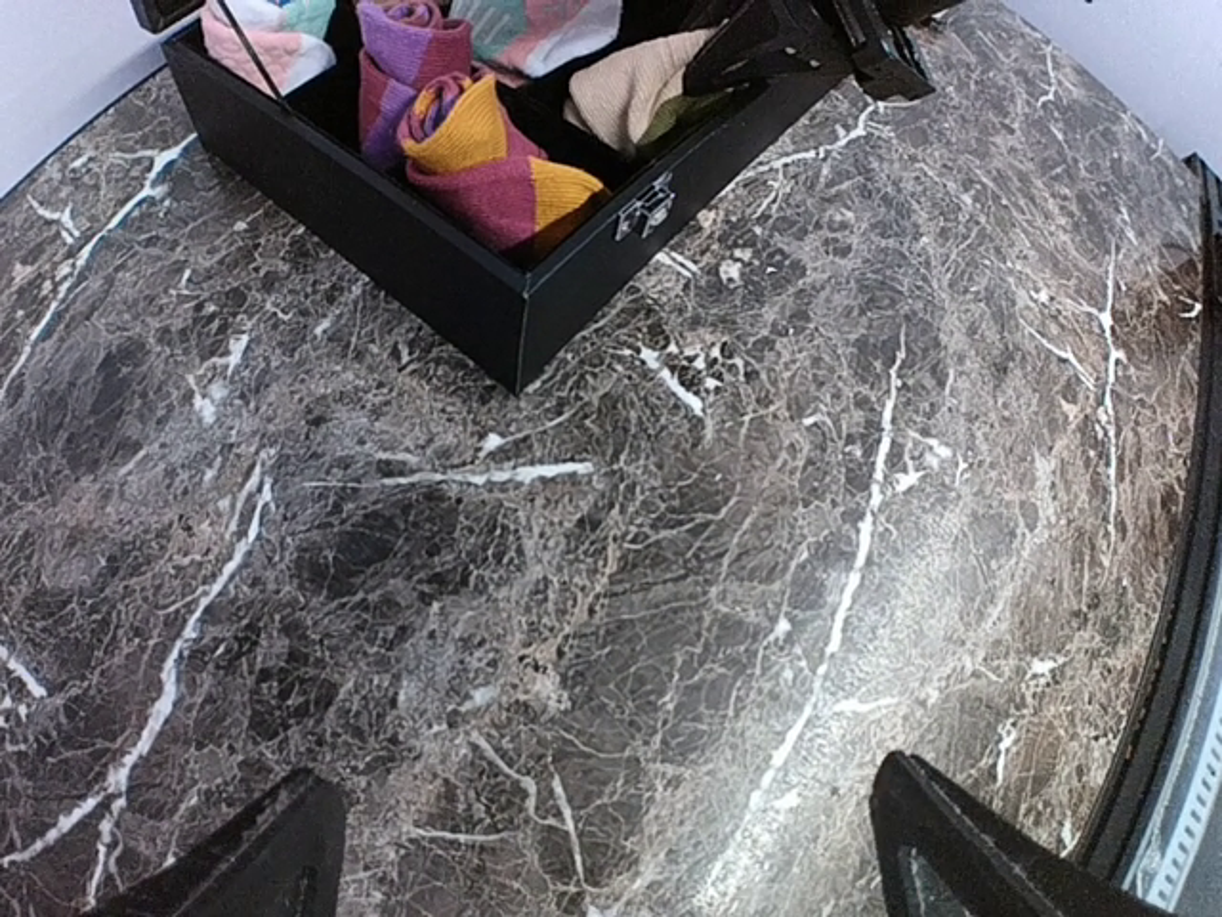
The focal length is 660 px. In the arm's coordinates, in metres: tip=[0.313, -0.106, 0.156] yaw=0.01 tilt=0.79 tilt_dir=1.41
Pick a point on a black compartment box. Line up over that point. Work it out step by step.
Black compartment box: at (510, 316)
Spot straight below the gripper: (543, 742)
Gap right in the picture ≈ -0.017 m
Gap up in the picture ≈ 0.139 m
Picture right, in the arm's axes = (cos(yaw), sin(yaw)) = (cos(0.01), sin(0.01)) = (1.000, 0.010)
Picture up, in the arm's axes = (-sin(yaw), cos(yaw)) = (-0.010, 1.000)
Move = gap right × picture right + gap up × picture up = -0.017 × (1.000, 0.010) + 0.139 × (-0.010, 1.000) = (-0.018, 0.139) m
Goal = tip + move = (0.313, -0.106) + (-0.018, 0.139) = (0.295, 0.033) m
Distance to move = √((-0.018)² + 0.139²) = 0.140 m
Lined up already (within 0.02 m)? 0.140 ≥ 0.02, so no
